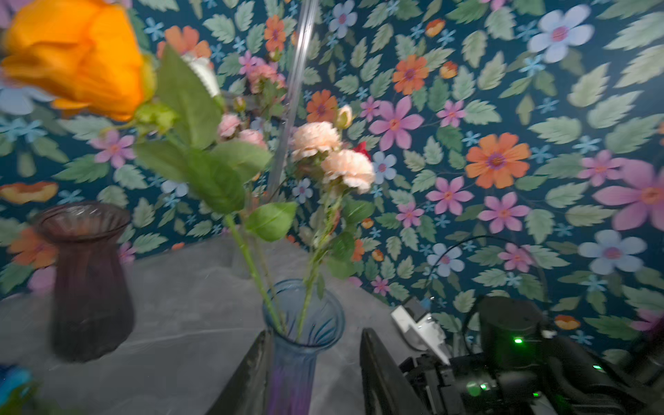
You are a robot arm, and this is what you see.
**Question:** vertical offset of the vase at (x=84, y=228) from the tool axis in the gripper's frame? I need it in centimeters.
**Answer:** Down 8.0 centimeters

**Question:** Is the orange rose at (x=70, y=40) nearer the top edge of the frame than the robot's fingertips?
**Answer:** Yes

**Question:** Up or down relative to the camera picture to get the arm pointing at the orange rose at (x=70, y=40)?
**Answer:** Up

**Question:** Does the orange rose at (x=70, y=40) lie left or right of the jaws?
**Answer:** Left

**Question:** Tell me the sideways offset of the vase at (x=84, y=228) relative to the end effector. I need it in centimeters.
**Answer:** Left 32.9 centimeters

